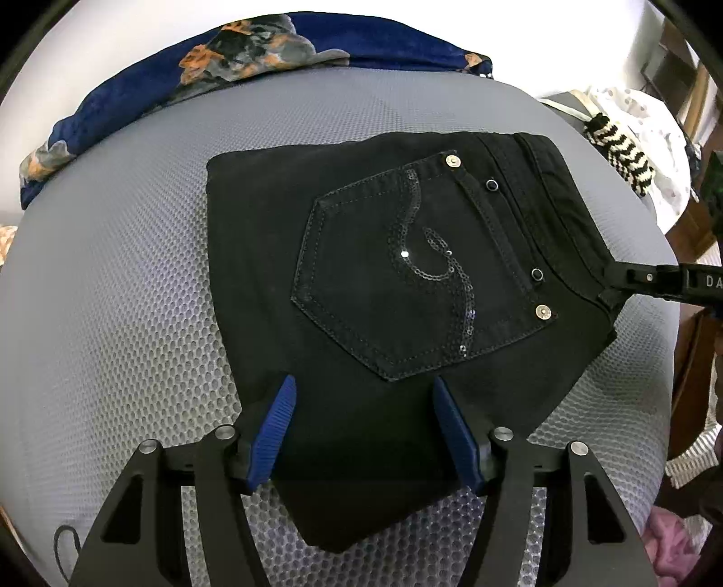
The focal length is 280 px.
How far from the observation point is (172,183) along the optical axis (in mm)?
204

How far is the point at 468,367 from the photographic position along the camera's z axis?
0.126 m

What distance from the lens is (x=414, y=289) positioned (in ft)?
0.455

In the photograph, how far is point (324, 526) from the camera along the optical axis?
92 mm

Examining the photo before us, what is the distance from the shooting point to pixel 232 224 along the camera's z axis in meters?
0.142

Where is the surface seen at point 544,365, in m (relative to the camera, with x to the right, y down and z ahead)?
(0.099, 0.033, 0.126)

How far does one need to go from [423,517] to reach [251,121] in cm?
38.6

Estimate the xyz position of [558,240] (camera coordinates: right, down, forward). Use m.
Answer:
(0.132, -0.043, 0.152)

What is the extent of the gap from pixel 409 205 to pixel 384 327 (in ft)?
0.237

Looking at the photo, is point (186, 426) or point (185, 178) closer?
point (186, 426)

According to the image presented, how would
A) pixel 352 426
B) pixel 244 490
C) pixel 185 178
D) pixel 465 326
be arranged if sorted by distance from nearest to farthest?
pixel 244 490 < pixel 352 426 < pixel 465 326 < pixel 185 178

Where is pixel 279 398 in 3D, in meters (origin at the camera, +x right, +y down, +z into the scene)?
(-0.031, 0.035, 0.096)

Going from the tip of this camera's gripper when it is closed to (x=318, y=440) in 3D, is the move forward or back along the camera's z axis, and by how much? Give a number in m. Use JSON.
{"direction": "back", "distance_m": 0.021}

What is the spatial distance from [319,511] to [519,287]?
154 millimetres

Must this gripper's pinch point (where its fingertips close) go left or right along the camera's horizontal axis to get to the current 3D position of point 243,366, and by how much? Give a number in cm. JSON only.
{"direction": "left", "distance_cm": 5.6}

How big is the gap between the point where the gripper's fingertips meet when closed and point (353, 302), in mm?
36

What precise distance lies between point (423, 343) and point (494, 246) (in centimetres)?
7.3

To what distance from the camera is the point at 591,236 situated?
0.151 meters

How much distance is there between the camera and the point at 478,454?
66mm

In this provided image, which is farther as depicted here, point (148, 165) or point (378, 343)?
point (148, 165)

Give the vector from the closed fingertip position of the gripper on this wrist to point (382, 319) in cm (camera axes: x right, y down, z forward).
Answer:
(0.9, -2.7, 0.2)

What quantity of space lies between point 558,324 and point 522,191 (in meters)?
0.091

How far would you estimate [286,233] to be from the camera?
143mm

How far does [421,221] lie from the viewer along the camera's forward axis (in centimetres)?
15.0

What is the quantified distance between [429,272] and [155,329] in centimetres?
17.2

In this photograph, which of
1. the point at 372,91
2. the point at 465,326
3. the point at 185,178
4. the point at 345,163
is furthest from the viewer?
the point at 372,91

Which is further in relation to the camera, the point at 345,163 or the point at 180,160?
the point at 180,160
